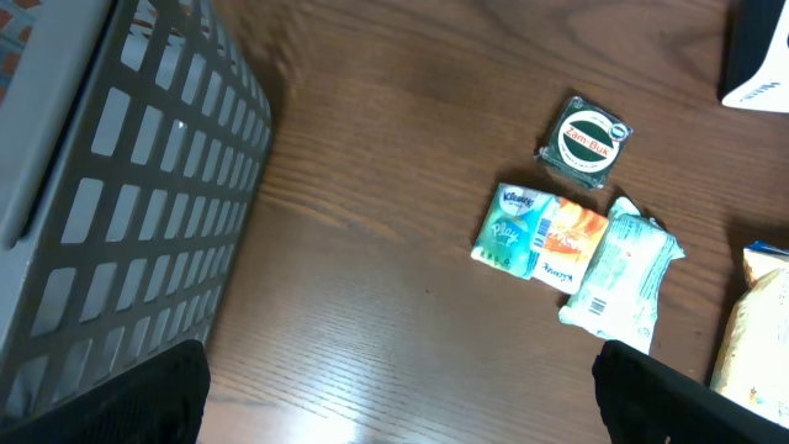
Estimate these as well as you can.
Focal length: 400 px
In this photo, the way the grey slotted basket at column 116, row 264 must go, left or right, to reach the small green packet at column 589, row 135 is right.
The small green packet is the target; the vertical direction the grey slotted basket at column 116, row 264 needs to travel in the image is up.
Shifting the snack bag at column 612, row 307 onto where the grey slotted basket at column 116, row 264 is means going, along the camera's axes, 320 millimetres to the left, 54 millimetres up and 159 millimetres back.
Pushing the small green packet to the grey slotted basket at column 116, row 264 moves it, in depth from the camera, closer
